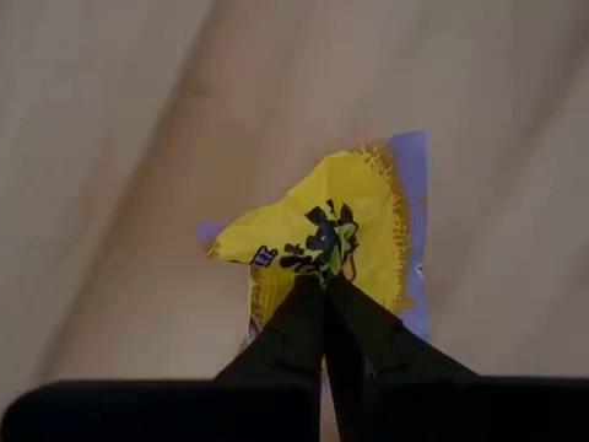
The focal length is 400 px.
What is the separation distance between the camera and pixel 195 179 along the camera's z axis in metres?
0.147

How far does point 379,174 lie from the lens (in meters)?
0.106

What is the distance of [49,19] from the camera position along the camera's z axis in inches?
5.13

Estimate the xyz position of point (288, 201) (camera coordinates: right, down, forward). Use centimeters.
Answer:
(-0.1, -0.5, 10.0)

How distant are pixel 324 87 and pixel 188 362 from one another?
12.1 centimetres

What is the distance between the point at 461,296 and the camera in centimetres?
17.4

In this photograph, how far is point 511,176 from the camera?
6.65 inches

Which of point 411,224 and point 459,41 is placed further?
point 459,41

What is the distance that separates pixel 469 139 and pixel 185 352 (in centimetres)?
14.3

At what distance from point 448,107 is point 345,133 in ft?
0.141

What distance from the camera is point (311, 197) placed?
101mm

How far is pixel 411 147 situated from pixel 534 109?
0.088m

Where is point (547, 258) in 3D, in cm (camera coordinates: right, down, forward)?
(11.1, 1.7, 17.8)

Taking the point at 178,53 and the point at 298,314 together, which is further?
the point at 178,53

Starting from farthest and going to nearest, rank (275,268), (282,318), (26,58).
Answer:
(26,58)
(275,268)
(282,318)

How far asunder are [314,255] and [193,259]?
7.1cm

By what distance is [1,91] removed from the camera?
131mm

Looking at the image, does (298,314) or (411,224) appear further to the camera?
(411,224)

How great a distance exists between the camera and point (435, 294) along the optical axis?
17.2 cm

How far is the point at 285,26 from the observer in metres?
0.144

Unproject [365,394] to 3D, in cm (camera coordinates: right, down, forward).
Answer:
(1.1, 2.8, 6.5)

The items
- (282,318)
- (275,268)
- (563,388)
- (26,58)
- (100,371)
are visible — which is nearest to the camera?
(563,388)

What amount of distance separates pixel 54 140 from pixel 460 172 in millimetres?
156
